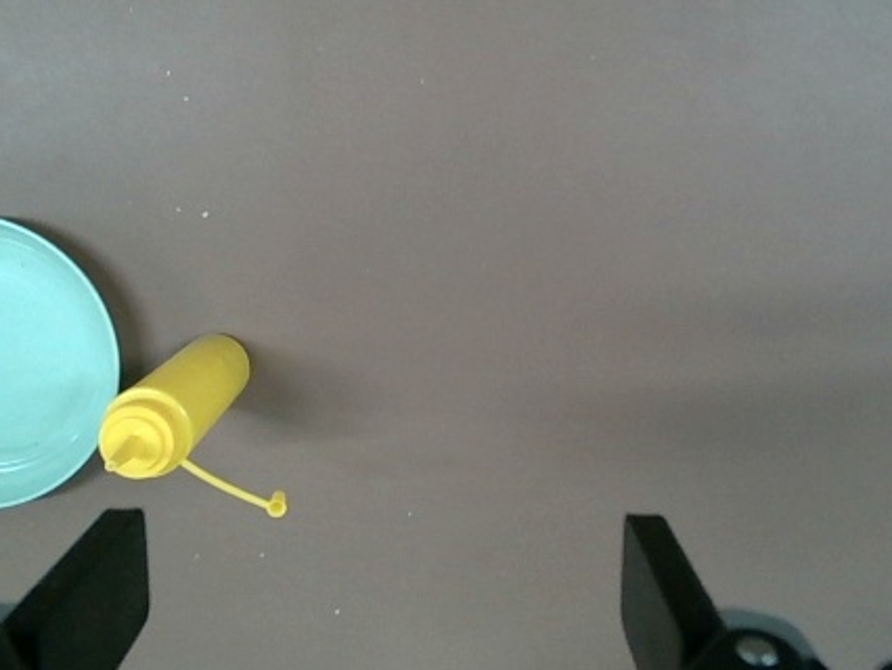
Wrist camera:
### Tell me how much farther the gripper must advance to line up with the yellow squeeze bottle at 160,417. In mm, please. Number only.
234

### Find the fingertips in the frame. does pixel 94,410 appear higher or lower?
higher

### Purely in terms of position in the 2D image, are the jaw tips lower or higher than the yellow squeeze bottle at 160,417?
lower

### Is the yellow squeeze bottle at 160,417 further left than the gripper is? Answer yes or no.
yes

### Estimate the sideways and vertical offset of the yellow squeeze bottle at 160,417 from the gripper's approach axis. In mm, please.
left 130, down 57

